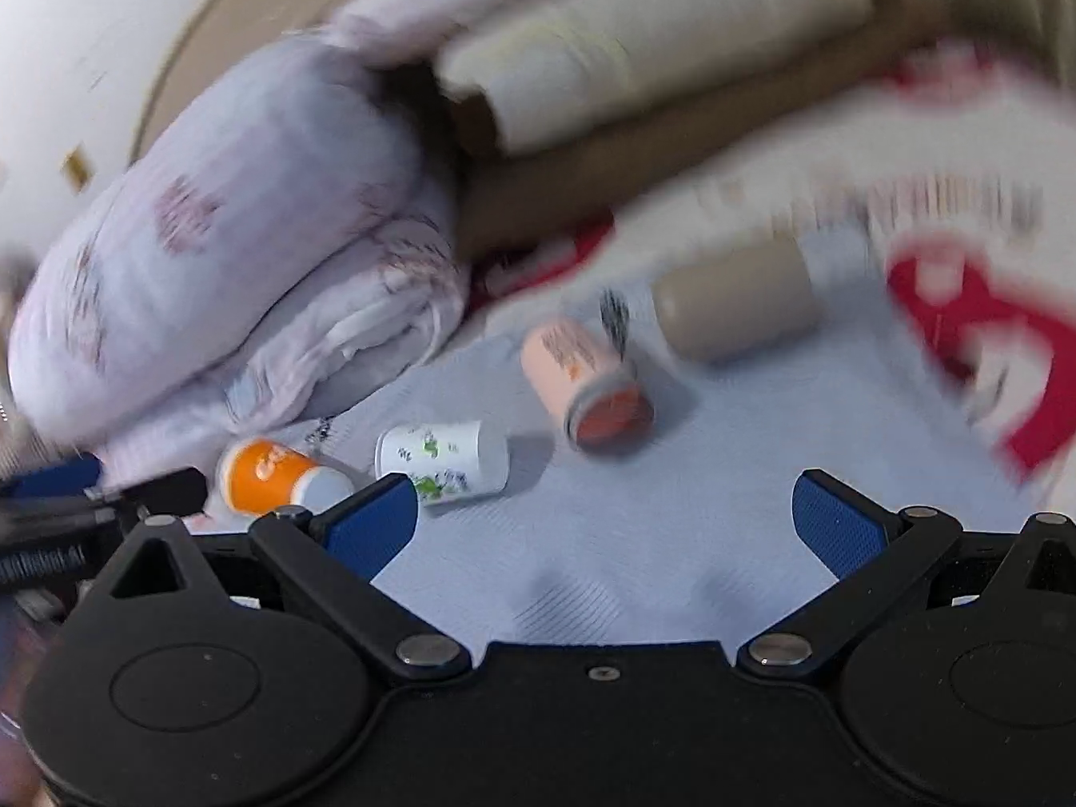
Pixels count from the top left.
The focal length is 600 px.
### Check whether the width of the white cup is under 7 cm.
yes

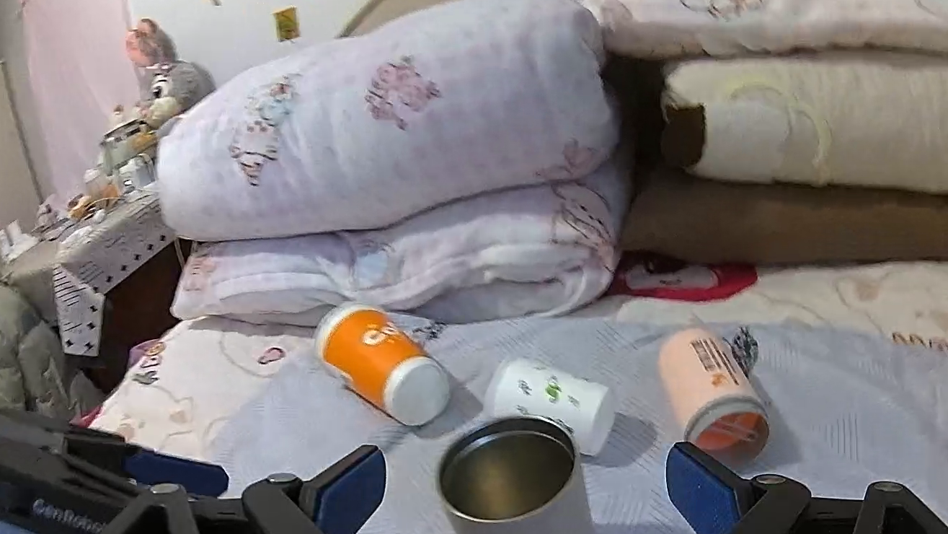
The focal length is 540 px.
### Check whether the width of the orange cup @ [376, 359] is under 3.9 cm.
no

